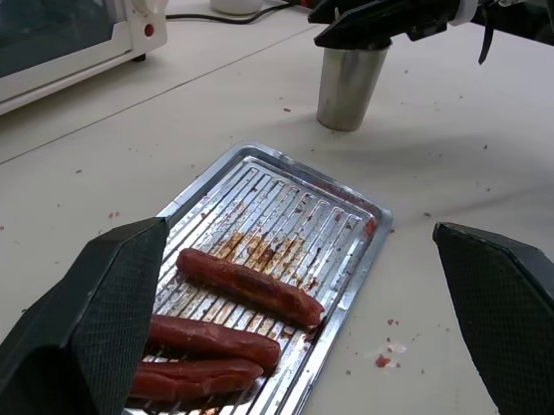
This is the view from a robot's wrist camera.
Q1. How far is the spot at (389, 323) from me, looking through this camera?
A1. ~23.9 centimetres.

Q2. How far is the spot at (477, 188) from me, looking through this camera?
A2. ~34.7 centimetres.

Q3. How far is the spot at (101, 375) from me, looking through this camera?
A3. ~6.5 centimetres.

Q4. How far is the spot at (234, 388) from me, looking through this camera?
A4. ~19.7 centimetres.

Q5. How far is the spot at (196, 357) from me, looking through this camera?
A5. ~21.1 centimetres.

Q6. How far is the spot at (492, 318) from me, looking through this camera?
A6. ~7.8 centimetres.

